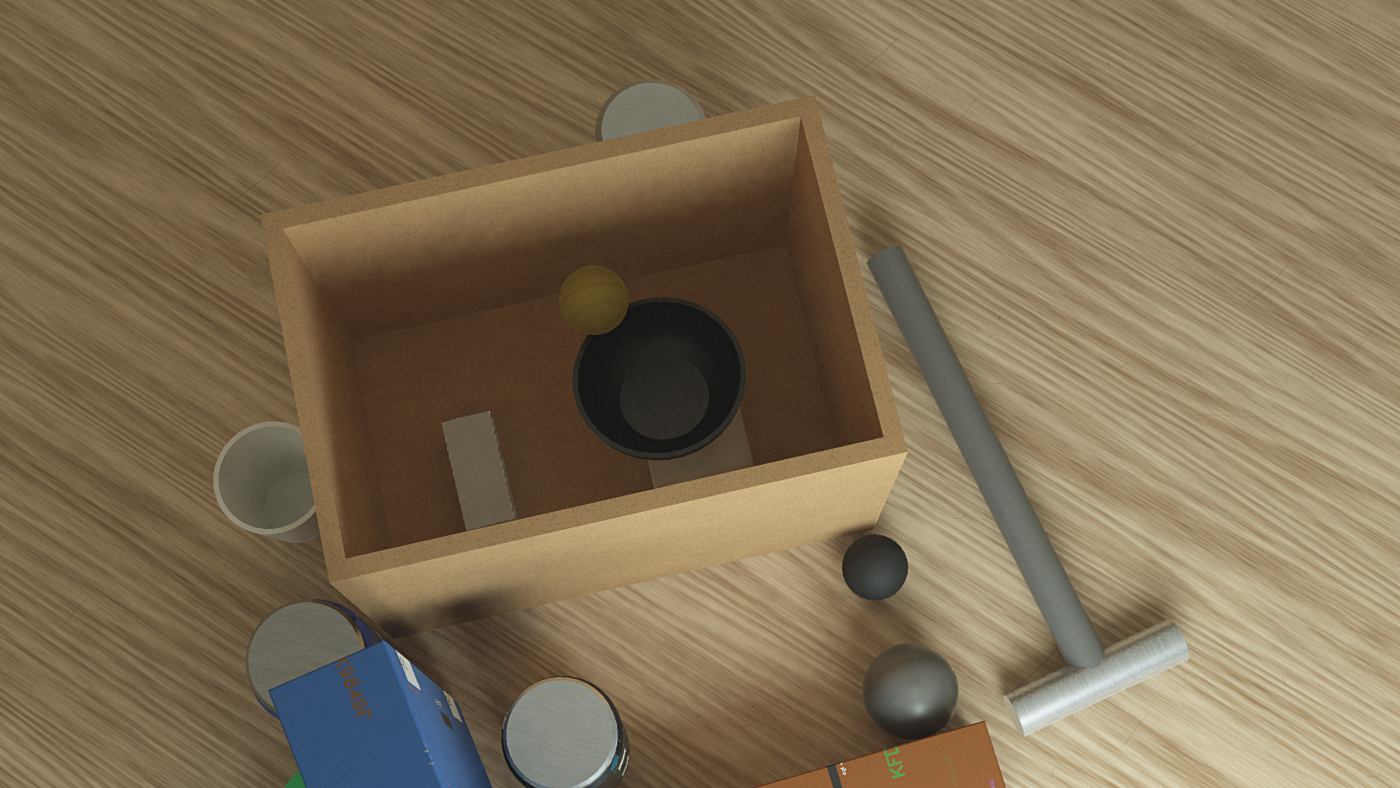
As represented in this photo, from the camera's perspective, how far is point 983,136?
4.340 feet

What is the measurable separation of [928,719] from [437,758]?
1.109 feet

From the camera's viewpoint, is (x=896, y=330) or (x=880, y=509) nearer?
(x=880, y=509)

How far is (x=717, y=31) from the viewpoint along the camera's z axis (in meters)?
1.341

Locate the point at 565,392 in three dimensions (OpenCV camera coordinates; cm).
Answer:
(-8.4, -0.1, 127.9)

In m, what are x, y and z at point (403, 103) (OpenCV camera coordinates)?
(-0.192, -0.188, 1.329)

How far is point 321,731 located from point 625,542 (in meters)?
0.231

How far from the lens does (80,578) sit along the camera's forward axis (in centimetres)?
125.4

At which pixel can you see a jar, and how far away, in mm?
(565,736), 1098 mm

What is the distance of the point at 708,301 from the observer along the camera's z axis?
1293mm

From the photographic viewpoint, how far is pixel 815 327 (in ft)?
4.061

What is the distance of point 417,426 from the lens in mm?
1274

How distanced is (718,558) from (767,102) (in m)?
0.305

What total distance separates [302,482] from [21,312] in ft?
0.702

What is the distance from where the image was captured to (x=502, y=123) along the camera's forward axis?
1.326m

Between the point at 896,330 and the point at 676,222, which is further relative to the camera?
the point at 896,330

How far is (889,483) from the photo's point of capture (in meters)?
1.122
